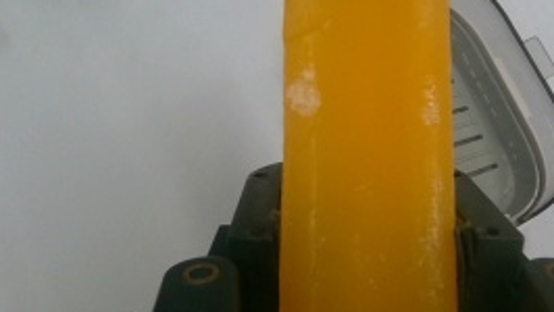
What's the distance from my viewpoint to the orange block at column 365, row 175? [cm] It's 7 centimetres away.
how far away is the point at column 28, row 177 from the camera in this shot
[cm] Maybe 24 centimetres.
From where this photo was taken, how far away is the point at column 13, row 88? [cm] It's 26 centimetres away.
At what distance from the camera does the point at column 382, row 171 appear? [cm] Maybe 7 centimetres.
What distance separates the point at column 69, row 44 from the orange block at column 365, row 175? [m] Straight line: 0.24 metres.
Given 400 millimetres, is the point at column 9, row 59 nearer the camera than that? yes
